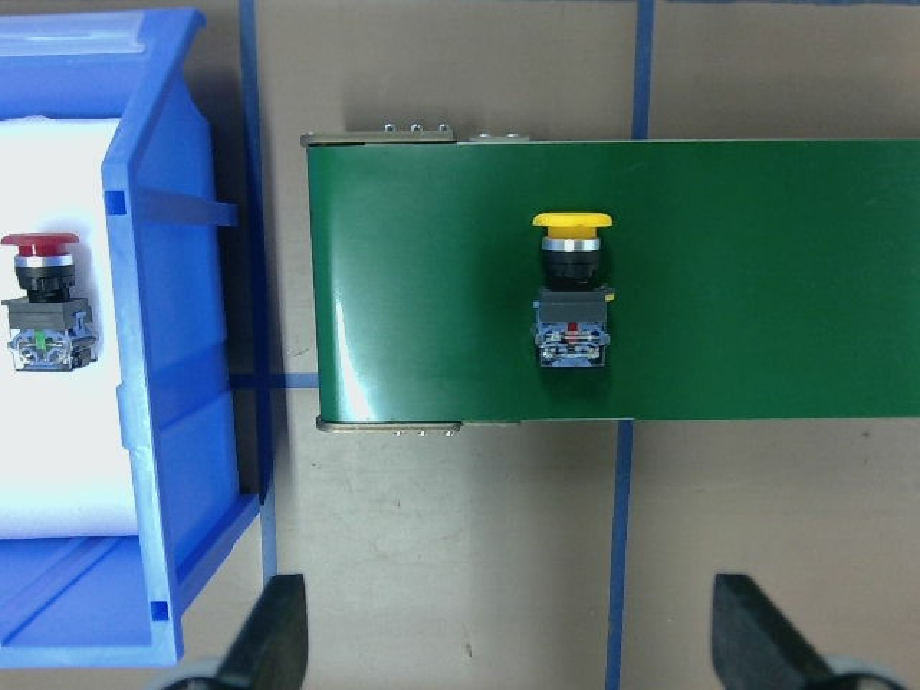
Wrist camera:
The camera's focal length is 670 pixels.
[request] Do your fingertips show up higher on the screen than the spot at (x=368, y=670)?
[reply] Yes
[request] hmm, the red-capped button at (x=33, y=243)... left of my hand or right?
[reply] Left
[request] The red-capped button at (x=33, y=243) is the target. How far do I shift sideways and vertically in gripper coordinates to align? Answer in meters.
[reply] Left by 0.250 m, up by 0.091 m
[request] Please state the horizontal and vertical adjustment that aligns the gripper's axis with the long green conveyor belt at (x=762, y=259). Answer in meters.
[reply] Right by 0.146 m, up by 0.082 m
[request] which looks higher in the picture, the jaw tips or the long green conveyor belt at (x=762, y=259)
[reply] The long green conveyor belt at (x=762, y=259)
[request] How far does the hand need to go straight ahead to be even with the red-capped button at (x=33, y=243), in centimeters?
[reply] About 21.4 cm
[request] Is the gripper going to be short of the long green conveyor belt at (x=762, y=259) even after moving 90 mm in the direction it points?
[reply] Yes
